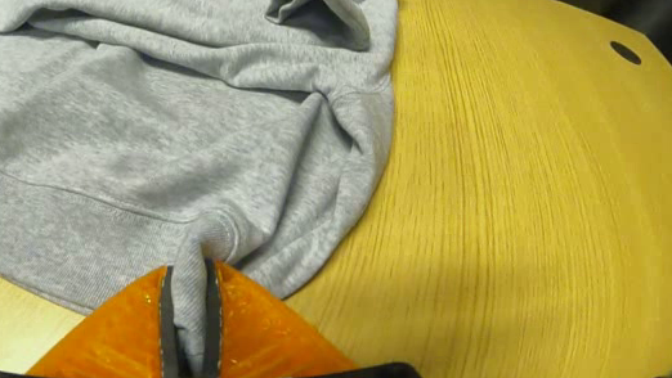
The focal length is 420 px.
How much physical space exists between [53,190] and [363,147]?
154mm

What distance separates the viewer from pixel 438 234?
0.21m

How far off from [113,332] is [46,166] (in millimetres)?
119

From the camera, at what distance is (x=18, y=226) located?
14.6 centimetres

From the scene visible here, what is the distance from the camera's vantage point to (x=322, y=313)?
168 mm

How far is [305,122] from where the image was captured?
214 mm

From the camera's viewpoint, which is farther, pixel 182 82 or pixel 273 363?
pixel 182 82

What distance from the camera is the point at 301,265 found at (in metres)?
0.17

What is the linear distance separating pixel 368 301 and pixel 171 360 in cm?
10.0

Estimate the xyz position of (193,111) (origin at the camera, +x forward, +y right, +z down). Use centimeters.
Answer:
(21.6, -7.8, -4.8)

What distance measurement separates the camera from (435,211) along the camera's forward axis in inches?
8.58

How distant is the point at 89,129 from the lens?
0.18 metres

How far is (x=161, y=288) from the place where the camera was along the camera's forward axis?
4.87 inches

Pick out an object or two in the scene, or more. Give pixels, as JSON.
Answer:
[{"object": "table", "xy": [549, 184]}]

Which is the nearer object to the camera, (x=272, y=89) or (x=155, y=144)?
(x=155, y=144)

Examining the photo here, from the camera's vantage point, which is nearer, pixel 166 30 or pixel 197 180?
pixel 197 180

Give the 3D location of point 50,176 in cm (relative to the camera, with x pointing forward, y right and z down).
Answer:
(16.1, -13.1, -0.1)

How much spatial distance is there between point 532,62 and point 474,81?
0.12 meters
